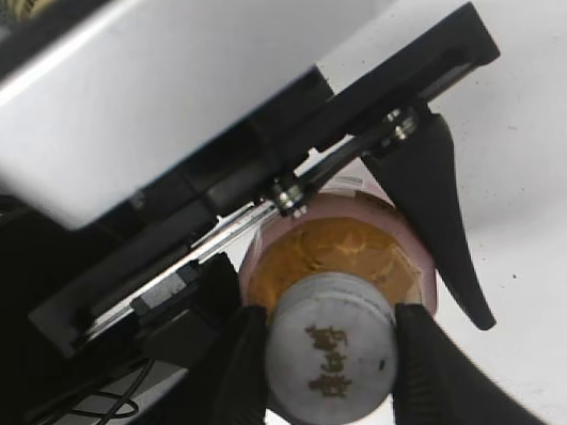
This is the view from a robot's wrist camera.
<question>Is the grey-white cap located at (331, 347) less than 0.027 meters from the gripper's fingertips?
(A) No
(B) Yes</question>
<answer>(B)</answer>
